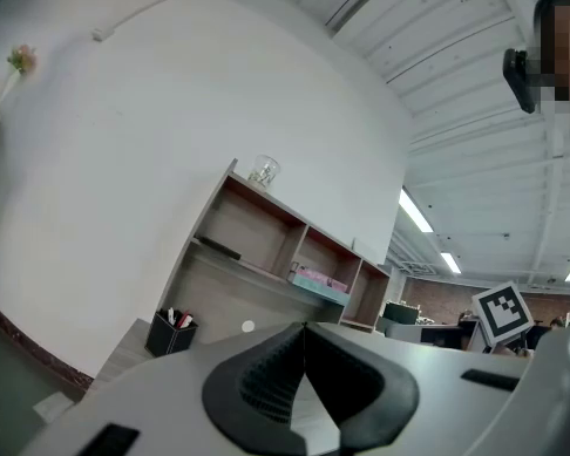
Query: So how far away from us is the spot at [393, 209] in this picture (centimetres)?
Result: 105.0
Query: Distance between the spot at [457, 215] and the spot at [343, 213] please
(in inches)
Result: 116.8
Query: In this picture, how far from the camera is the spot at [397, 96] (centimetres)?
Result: 130.7
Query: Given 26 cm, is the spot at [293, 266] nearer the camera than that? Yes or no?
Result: no
